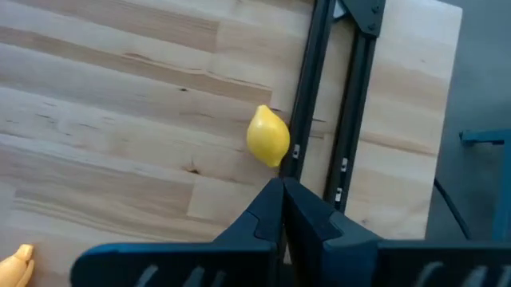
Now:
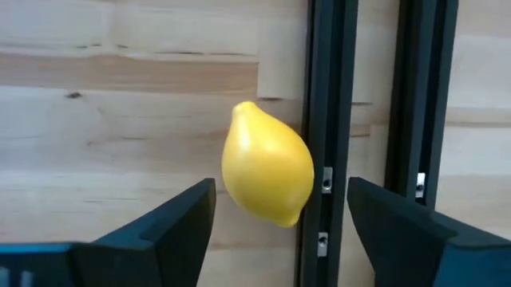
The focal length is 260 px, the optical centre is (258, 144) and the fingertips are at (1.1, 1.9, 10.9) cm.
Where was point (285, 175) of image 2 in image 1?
[275, 139]
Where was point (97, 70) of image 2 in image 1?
[196, 80]
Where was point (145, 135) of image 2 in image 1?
[213, 115]
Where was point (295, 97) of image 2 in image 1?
[287, 111]
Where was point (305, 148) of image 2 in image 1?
[287, 131]
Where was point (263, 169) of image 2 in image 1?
[266, 134]
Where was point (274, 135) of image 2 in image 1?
[274, 121]
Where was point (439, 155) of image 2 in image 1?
[355, 151]
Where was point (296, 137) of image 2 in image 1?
[284, 125]
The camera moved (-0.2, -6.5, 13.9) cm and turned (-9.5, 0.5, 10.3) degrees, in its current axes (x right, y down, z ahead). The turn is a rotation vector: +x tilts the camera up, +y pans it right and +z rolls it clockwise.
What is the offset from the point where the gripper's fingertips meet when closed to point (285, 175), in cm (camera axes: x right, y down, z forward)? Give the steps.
In image 1: (275, 139)
Lens distortion: small
With the camera's turn undone = (275, 139) rotated by (9.5, -0.5, -10.3) degrees = (268, 93)
Shift in y = 93 - 175 = -82 px
Pixels from centre = 93 - 144 = -51 px
Depth = (focal length * move down - pixels from centre * move ahead) / shift = (260 * (-6.5) - (-51) * 13.9) / (-82) = (-1690 - (-708.9)) / (-82) = -981.1 / (-82) = 12.0 cm
Right of the camera = (x - centre x) * depth / focal length = (285 - 258) * 12.0 / 260 = 1.2 cm
Down from the camera = (y - centre y) * depth / focal length = (175 - 144) * 12.0 / 260 = 1.4 cm
From the fingertips = (right, down, depth) - fingertips = (1.2, 1.4, 12.0) - (1.1, 1.9, 10.9) = (0.1, -0.5, 1.1) cm
Between the fingers? maybe
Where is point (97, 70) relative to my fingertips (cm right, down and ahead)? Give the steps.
In image 1: (196, 80)
Lens distortion: small
With the camera's turn undone = (196, 80) rotated by (9.5, -0.5, -10.3) degrees = (175, 45)
Shift in x = 175 - 97 = 78 px
Pixels from centre = 175 - 258 = -83 px
Depth = (focal length * move right - pixels from centre * move ahead) / shift = (260 * (-0.2) - (-83) * 13.9) / 78 = (-52 - (-1153.7)) / 78 = 1101.7 / 78 = 14.1 cm
Right of the camera = (x - centre x) * depth / focal length = (97 - 258) * 14.1 / 260 = -8.7 cm
Down from the camera = (y - centre y) * depth / focal length = (70 - 144) * 14.1 / 260 = -4.0 cm
From the fingertips = (right, down, depth) - fingertips = (-8.7, -4.0, 14.1) - (1.1, 1.9, 10.9) = (-9.8, -5.9, 3.2) cm
Between the fingers? no
